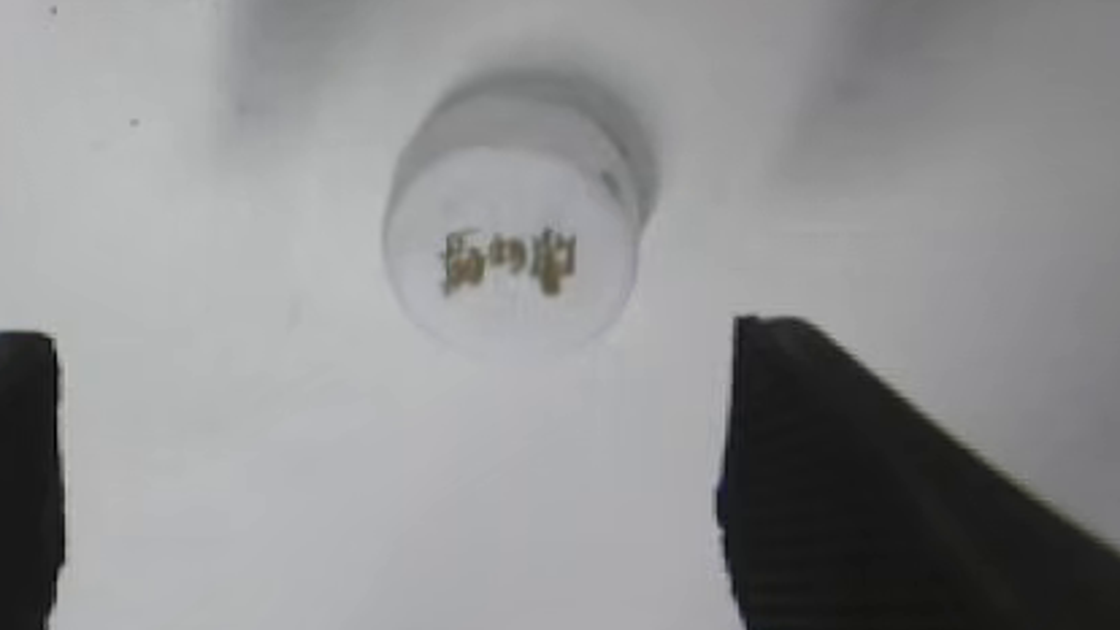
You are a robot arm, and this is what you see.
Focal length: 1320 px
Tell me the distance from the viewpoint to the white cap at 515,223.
About 14.4 centimetres
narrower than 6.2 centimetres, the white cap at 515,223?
Yes
